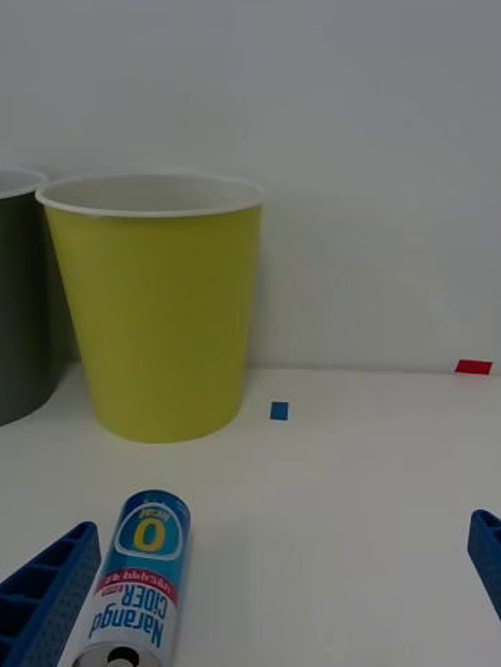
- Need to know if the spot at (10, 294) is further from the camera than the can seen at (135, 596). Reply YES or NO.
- YES
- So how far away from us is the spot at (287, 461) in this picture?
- Along the camera's viewing axis, the spot at (287, 461) is 20.9 inches out.
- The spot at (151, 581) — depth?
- From the lens, the spot at (151, 581) is about 13.2 inches away.
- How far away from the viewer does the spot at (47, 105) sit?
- The camera sees the spot at (47, 105) at a depth of 23.4 inches.
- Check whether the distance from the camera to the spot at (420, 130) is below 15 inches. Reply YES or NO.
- NO
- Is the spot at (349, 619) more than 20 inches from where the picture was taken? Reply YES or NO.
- NO
